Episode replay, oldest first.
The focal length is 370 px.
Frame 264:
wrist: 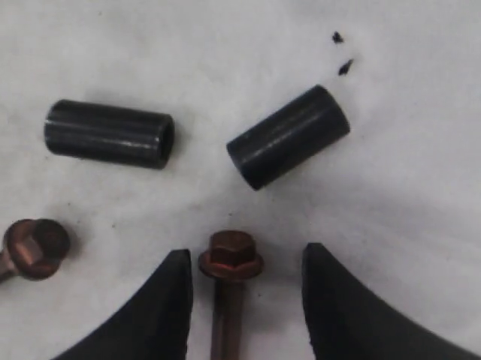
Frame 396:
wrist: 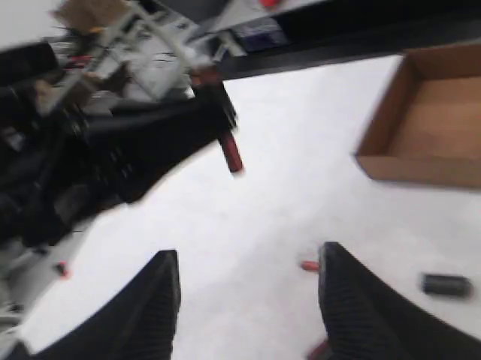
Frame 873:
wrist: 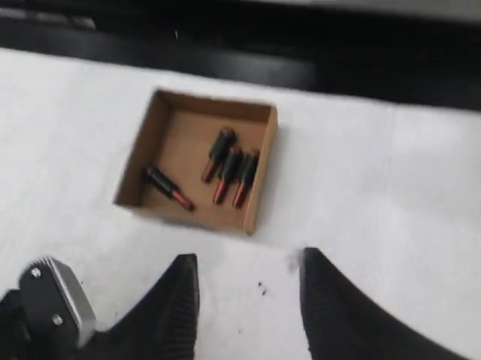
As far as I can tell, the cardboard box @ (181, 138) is 0.434 m from the camera.
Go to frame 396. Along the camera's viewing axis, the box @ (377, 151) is 0.427 m out.
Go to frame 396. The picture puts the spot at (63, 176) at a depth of 0.223 m.
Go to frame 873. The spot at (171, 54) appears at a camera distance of 0.476 m.
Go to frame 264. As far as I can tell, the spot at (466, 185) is 0.120 m from the camera.
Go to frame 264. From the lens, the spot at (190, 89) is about 0.122 m away.
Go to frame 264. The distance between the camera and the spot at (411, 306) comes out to 0.126 m.
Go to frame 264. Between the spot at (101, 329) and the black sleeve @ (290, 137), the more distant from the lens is the black sleeve @ (290, 137).
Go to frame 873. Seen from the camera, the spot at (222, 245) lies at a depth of 0.390 m.
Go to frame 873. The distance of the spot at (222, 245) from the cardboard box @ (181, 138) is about 0.135 m.
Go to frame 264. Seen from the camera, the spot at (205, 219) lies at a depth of 0.126 m.
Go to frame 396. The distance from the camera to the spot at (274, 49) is 0.746 m.
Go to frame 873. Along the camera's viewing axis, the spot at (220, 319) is 0.371 m out.
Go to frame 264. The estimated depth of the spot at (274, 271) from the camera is 0.126 m.
